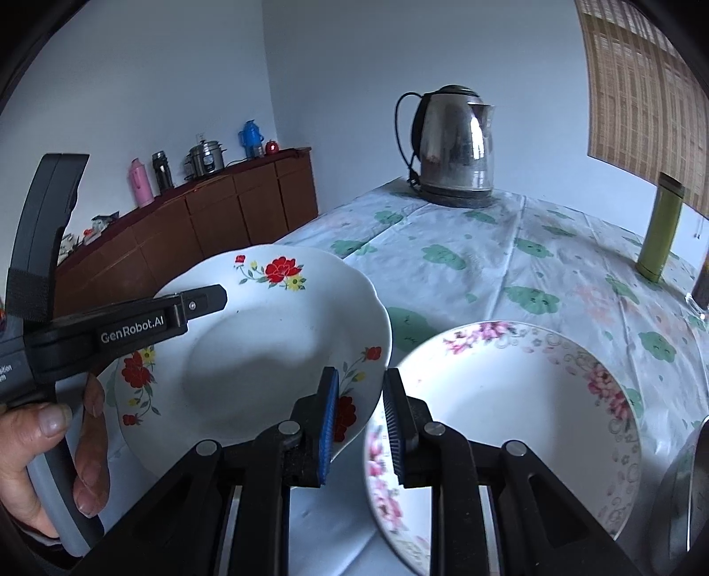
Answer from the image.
Prompt: In the actual world, pixel (x=527, y=274) is how far from pixel (x=336, y=187)?
Response: About 221.4 centimeters

Prompt: How far does pixel (x=336, y=187) lie from the point of view of this shot?
Response: About 222.4 centimeters

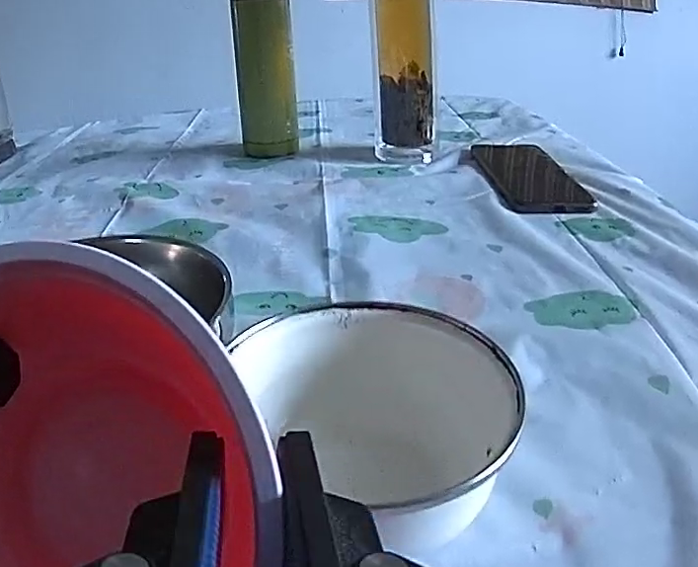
Prompt: In the actual world, pixel (x=76, y=31) is how far from pixel (x=158, y=96)?
Response: About 36.2 centimeters

Prompt: How far does pixel (x=319, y=162) lie from the point of view of this shot?
Response: About 57.9 centimeters

